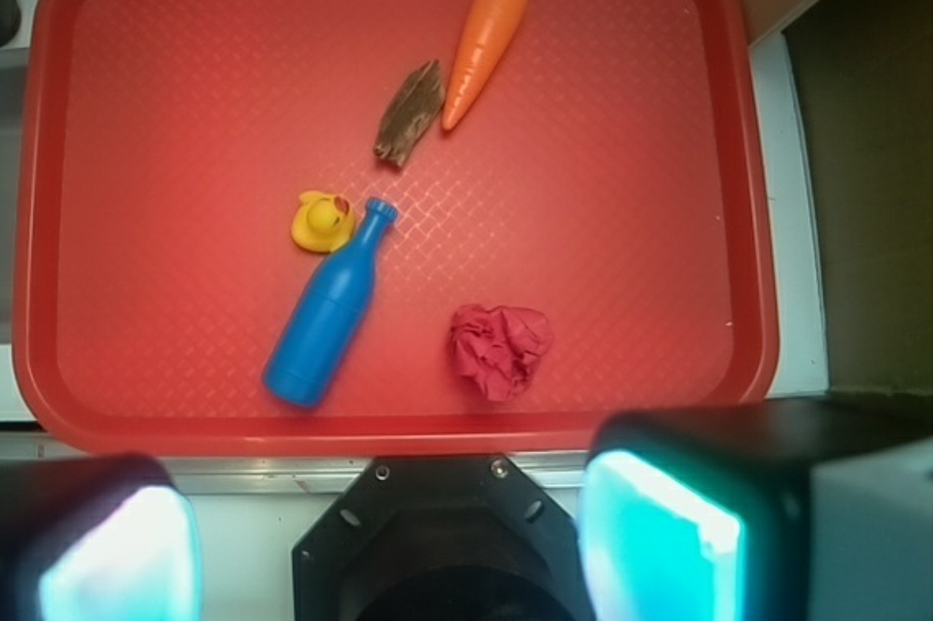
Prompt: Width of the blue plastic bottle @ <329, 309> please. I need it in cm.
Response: 3.1

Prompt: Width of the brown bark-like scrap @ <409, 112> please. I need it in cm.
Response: 2.5

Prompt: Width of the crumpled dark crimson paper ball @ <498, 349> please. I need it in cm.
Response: 4.0

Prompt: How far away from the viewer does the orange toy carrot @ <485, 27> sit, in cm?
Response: 29.3

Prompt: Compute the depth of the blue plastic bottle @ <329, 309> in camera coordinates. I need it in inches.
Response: 10.5

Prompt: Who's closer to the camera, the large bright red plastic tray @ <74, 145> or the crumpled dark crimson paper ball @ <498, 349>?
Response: crumpled dark crimson paper ball

